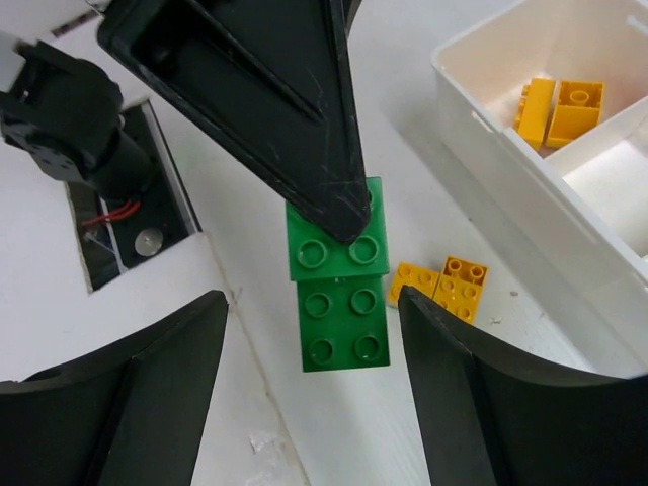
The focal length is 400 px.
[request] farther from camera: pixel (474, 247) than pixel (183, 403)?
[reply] yes
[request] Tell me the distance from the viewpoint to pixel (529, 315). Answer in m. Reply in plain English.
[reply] The camera is 0.302 m from pixel (529, 315).
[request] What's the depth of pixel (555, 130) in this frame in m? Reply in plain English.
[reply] Close to 0.315 m.
